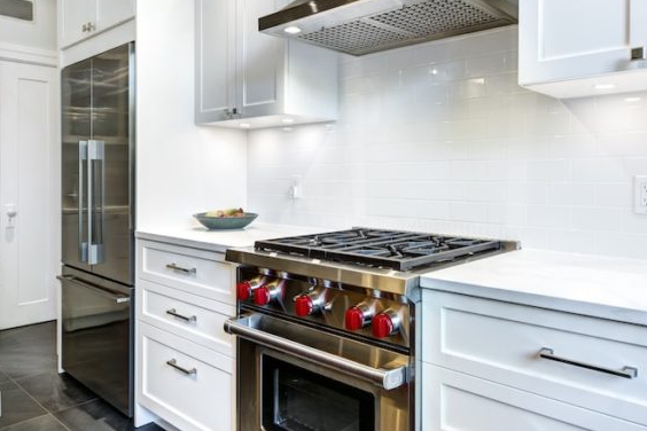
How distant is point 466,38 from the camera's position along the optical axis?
2.10 meters

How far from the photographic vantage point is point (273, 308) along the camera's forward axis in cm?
192

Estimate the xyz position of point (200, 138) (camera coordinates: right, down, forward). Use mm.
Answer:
(-661, -427, 2920)

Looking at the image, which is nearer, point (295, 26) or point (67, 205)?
point (295, 26)

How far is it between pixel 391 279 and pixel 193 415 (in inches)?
53.6

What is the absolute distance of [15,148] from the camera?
442cm

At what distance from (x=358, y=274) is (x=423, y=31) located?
109 cm

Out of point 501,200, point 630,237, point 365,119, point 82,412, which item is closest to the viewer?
point 630,237

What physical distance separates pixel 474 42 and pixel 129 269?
197cm

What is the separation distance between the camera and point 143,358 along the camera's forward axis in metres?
2.73

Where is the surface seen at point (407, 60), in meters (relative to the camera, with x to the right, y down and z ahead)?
(0.38, -0.69, 2.31)

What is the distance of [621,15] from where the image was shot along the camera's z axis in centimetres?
139

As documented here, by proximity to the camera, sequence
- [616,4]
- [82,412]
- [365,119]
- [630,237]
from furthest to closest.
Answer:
[82,412], [365,119], [630,237], [616,4]

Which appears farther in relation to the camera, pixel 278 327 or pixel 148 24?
pixel 148 24

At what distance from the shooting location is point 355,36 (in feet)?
7.14

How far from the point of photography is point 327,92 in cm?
255

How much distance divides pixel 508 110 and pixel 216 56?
1.50m

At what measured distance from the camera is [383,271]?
1.57 m

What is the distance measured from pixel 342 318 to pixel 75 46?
2.57 meters

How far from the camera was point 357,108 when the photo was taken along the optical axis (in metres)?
2.52

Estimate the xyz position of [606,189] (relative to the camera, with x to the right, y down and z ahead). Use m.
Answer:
(0.97, -0.09, 1.78)

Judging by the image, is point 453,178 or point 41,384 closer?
point 453,178

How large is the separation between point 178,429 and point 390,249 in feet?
4.76
